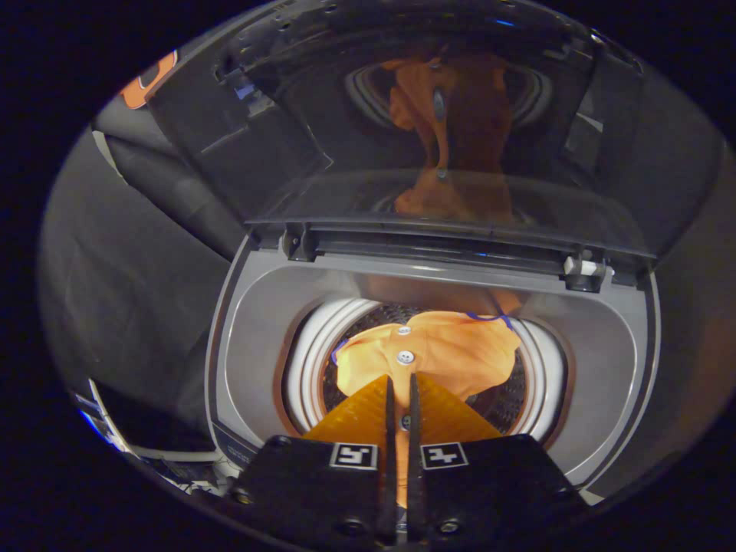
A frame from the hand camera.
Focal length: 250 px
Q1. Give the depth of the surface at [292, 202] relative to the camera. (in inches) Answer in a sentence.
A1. The distance between the lens and the surface at [292, 202] is 7 in.

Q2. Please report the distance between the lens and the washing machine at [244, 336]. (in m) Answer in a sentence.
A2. The washing machine at [244, 336] sits 0.22 m from the camera.

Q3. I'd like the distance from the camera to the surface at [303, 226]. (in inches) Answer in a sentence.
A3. Along the camera's viewing axis, the surface at [303, 226] is 8 in out.

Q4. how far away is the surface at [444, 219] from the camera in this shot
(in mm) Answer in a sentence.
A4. Seen from the camera, the surface at [444, 219] lies at a depth of 157 mm.

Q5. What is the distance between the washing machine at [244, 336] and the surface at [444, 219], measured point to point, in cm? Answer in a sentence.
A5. The washing machine at [244, 336] and the surface at [444, 219] are 22 cm apart.

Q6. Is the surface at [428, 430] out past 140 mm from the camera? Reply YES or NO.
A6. NO

